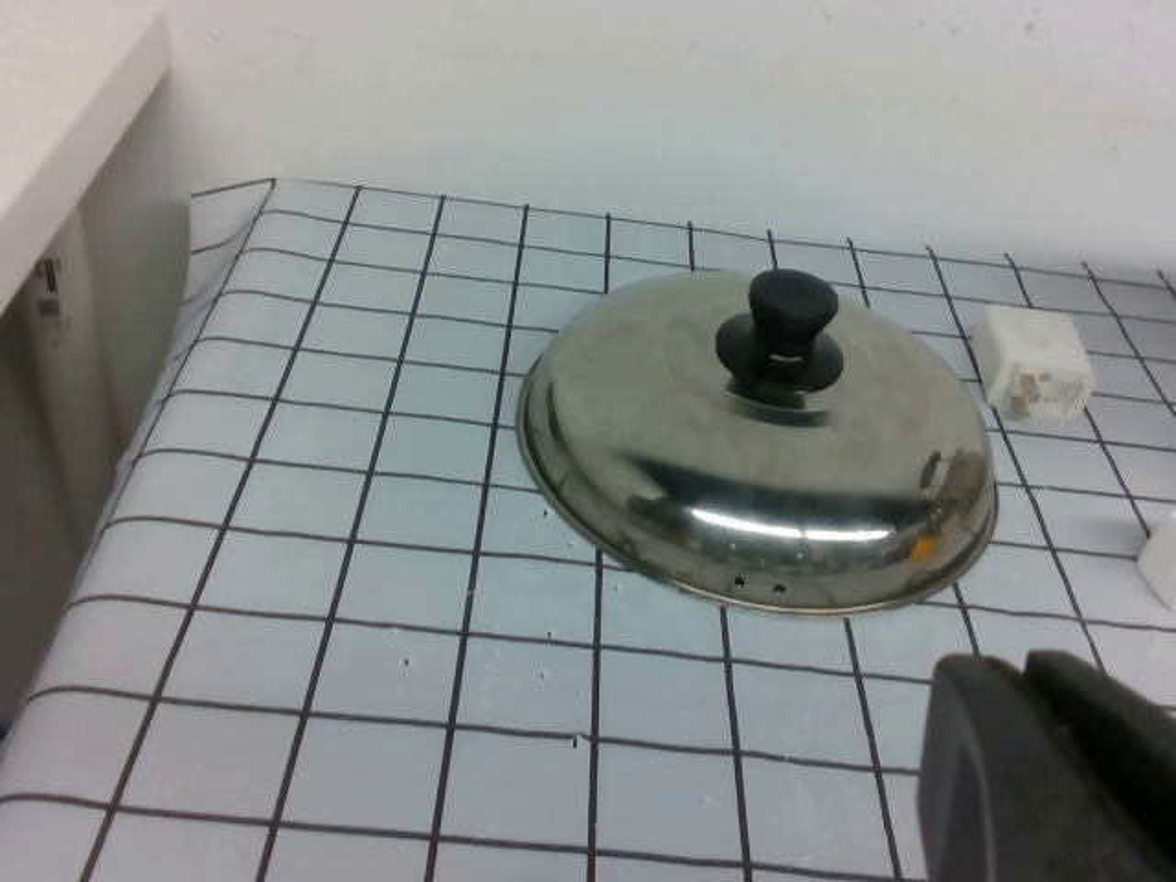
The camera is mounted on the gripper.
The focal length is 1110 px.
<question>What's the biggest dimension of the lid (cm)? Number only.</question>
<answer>21.2</answer>
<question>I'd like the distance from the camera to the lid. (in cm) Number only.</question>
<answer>45.7</answer>
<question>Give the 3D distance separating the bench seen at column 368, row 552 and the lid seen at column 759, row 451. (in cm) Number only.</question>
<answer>16.4</answer>
